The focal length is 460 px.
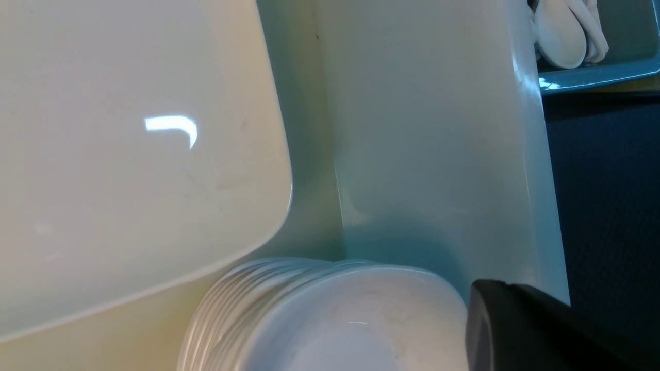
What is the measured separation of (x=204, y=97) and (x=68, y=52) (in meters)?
0.060

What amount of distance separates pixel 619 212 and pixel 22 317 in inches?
19.41

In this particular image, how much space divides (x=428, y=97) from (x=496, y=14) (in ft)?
0.165

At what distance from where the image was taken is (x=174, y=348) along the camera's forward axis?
266 mm

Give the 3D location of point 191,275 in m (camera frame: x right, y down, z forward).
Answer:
(-0.063, 0.038, 0.210)

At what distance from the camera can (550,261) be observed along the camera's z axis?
0.208 m

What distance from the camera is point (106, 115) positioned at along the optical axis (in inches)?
8.21

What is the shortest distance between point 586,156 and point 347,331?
0.338 meters

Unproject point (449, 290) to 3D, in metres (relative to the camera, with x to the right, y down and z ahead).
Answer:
(0.053, 0.045, 0.209)

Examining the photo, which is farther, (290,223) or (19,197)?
(290,223)

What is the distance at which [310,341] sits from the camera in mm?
204

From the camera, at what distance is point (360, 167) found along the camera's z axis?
0.301 meters

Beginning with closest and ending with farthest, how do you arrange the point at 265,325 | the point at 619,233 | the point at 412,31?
1. the point at 265,325
2. the point at 412,31
3. the point at 619,233

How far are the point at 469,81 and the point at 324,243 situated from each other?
0.478 feet

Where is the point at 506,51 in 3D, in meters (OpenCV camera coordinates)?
(0.078, -0.063, 0.210)

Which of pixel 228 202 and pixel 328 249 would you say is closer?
pixel 228 202

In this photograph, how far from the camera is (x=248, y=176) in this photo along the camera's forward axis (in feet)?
0.753

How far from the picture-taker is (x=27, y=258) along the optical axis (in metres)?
0.191

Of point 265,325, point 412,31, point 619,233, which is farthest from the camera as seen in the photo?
point 619,233

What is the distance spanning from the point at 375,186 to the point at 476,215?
7.8 cm

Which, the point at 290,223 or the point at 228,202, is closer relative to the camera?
the point at 228,202

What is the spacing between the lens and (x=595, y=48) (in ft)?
1.286

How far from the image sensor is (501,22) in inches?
8.27
